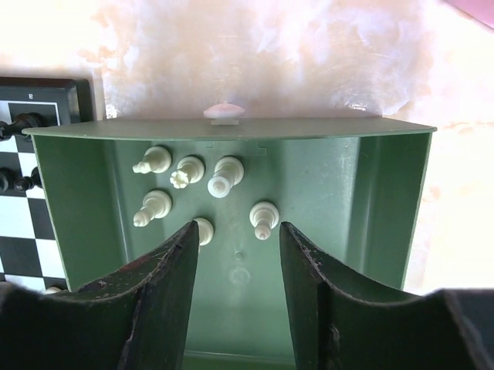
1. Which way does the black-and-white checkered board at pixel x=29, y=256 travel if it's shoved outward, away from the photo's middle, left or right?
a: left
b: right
a
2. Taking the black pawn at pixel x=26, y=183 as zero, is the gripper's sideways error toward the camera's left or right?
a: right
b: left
a
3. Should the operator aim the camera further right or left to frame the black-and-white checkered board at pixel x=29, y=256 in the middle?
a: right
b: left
b
